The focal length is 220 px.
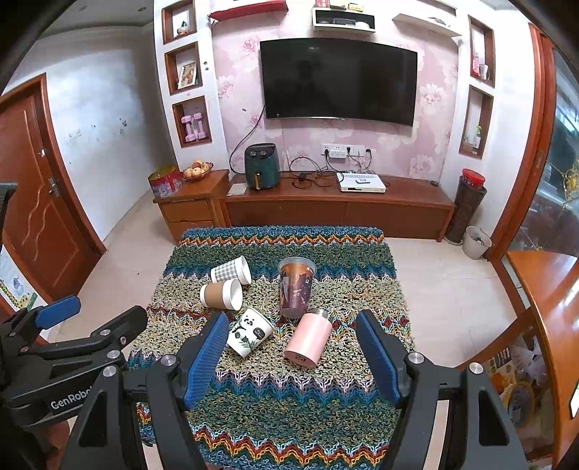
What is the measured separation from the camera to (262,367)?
40.6cm

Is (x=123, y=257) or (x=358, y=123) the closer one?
(x=358, y=123)

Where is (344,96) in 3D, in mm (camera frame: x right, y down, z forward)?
(299, -915, 1031)

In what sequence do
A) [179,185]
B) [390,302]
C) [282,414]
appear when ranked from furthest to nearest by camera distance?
[179,185] > [390,302] > [282,414]

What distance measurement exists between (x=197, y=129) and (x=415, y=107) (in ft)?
4.829

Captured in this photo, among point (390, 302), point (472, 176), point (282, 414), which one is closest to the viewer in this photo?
point (282, 414)

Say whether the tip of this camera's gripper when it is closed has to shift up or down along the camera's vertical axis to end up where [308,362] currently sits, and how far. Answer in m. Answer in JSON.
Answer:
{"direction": "down", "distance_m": 0.166}

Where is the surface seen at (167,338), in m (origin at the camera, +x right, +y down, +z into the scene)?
(-0.294, 0.199, 0.436)

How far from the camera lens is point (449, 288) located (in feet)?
3.815

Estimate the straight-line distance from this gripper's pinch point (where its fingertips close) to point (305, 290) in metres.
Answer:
0.351

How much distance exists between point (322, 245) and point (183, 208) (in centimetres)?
105.2

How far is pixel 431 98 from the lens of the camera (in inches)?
36.78

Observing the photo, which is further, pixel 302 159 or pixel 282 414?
pixel 302 159

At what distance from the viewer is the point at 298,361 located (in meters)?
0.395

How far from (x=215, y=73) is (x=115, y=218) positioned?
1911 millimetres

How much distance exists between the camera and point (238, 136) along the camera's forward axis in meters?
1.356

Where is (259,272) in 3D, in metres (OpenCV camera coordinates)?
(-0.086, 0.049, 0.579)

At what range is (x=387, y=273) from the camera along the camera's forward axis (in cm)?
54.0

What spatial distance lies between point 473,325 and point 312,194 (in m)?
1.281

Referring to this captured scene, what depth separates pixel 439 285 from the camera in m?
1.195

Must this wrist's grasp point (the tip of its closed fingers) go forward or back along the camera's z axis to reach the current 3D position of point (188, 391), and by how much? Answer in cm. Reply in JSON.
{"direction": "back", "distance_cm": 6.5}

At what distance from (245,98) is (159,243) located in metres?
1.369

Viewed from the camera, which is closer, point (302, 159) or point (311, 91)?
point (311, 91)

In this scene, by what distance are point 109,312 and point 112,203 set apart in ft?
4.388

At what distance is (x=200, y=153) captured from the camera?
4.680ft

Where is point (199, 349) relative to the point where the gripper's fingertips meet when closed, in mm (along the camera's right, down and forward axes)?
(-41, 4, -46)

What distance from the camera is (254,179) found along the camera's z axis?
4.346 feet
